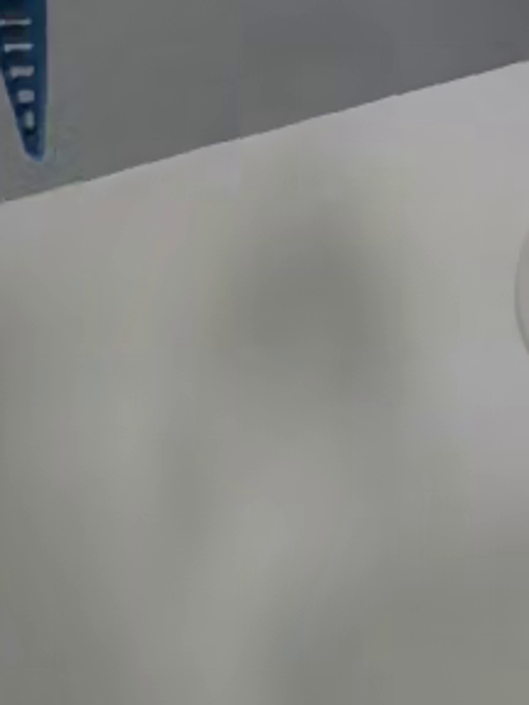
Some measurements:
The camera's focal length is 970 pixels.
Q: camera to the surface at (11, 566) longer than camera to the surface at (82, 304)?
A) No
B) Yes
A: A
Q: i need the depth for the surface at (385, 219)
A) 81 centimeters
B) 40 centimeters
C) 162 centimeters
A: A
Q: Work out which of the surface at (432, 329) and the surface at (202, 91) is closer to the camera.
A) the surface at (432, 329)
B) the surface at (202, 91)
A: A
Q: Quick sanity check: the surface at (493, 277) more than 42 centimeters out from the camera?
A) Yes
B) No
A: A
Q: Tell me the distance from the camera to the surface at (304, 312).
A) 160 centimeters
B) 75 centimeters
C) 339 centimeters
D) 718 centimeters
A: B
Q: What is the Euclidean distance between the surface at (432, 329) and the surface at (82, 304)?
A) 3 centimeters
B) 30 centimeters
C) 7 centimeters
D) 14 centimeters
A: B
